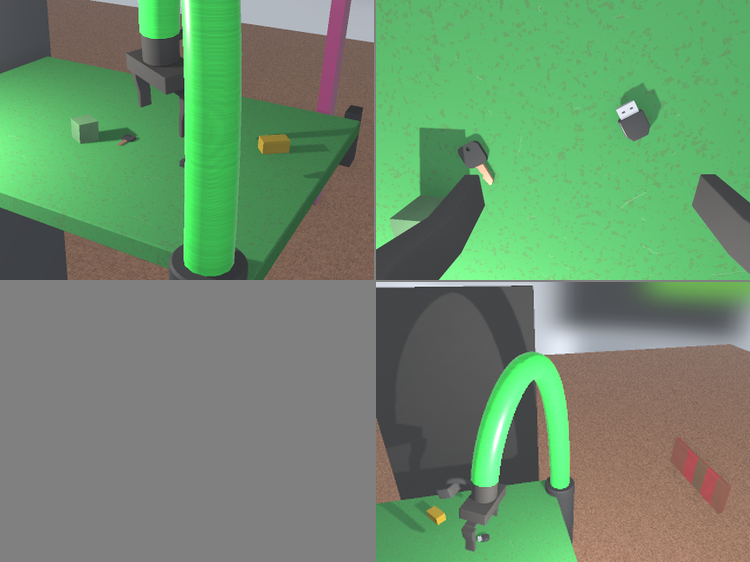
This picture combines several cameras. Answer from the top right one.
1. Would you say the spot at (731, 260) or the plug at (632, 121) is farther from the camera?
the spot at (731, 260)
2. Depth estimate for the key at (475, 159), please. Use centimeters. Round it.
19 cm
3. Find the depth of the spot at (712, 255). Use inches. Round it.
8 in
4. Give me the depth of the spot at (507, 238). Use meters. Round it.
0.21 m
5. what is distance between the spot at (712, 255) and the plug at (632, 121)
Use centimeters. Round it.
15 cm
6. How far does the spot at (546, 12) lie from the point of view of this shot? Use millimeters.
152 mm
